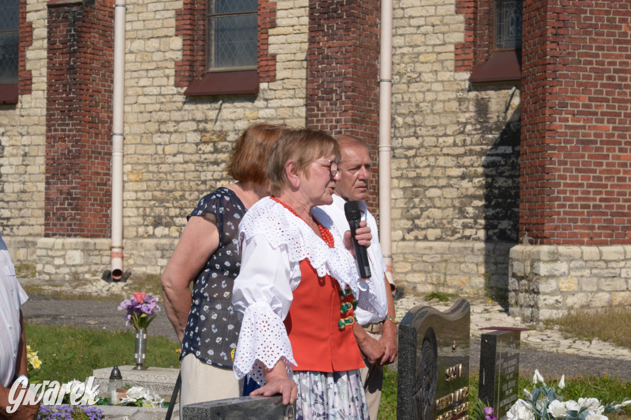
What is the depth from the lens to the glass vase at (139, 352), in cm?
653.5
